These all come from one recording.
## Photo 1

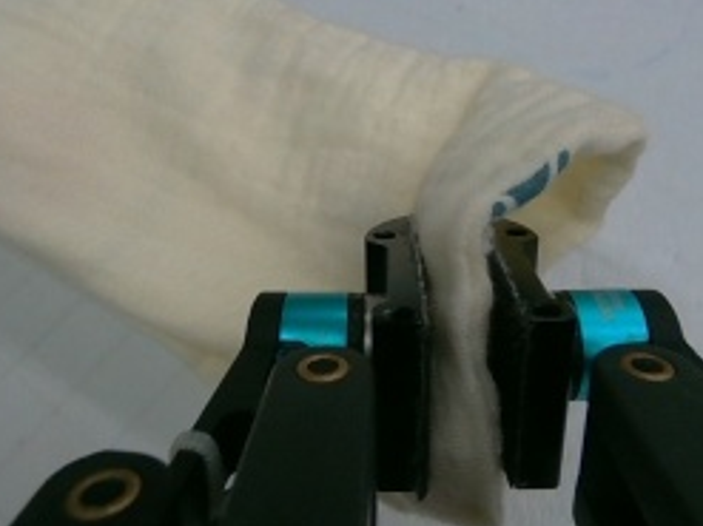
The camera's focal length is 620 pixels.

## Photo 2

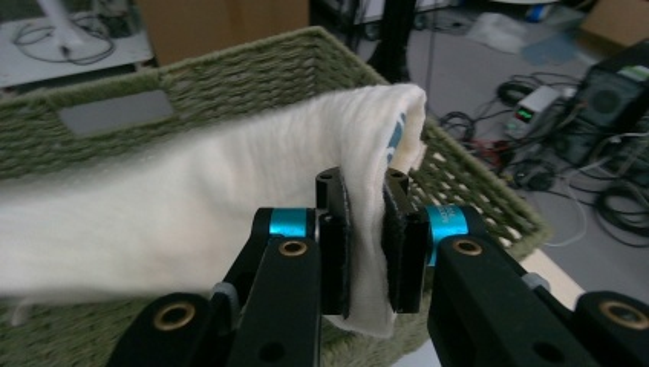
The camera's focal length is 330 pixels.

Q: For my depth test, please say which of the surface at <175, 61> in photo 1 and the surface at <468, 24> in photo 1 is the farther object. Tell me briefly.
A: the surface at <468, 24> in photo 1
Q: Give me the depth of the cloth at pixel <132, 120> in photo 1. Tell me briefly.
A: I'd say 0.125 metres.
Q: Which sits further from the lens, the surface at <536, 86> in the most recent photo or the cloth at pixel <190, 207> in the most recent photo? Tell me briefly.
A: That's the surface at <536, 86> in the most recent photo.
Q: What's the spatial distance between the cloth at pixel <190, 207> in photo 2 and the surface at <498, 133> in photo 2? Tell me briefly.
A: Roughly 1.555 metres in a straight line.
